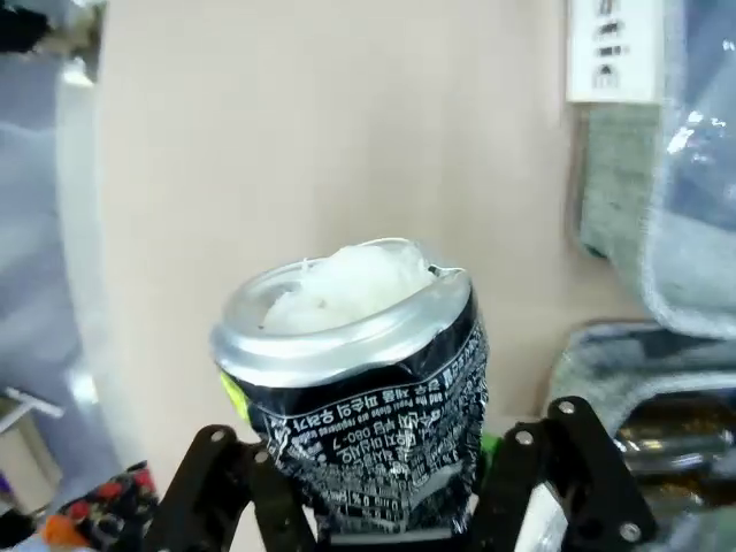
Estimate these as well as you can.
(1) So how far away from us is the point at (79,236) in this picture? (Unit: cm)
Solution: It's about 130.6 cm away.
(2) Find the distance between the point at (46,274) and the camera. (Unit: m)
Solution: About 1.389 m.
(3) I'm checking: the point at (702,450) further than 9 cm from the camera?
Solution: yep
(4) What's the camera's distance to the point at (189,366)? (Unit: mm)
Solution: It's about 284 mm away.
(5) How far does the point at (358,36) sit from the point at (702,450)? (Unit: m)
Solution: Around 0.335 m.
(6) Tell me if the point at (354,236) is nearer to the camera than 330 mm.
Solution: yep
